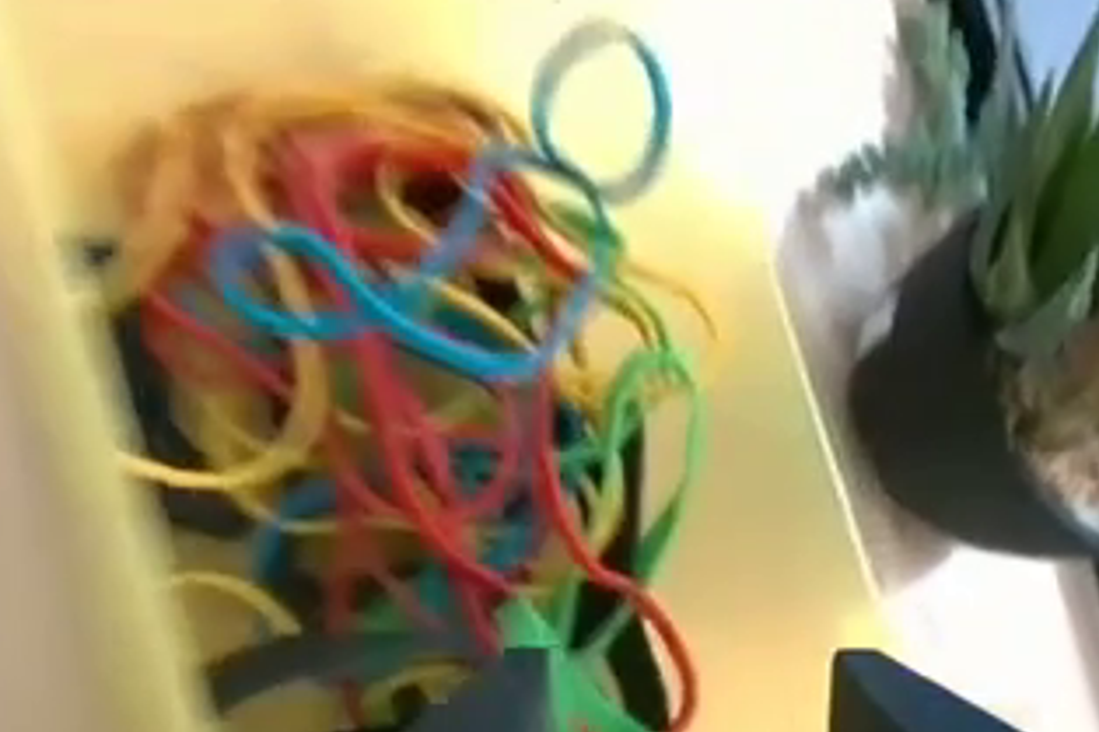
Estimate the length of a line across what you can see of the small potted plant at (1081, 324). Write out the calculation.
Physical size ≈ 11.7 cm
Edge pixels: (1081, 47), (1081, 555)
Apparent size = 555 − 47 = 508 px
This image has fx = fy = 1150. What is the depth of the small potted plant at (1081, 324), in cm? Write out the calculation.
Depth = focal length × physical size / apparent size = 1150 × 11.7 / 508 = 26.5 cm
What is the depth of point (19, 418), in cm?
19.4
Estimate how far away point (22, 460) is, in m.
0.193
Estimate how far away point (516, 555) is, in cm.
20.3
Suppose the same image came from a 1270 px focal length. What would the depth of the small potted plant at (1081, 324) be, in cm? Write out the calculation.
Depth = focal length × physical size / apparent size = 1270 × 11.7 / 508 = 29.2 cm
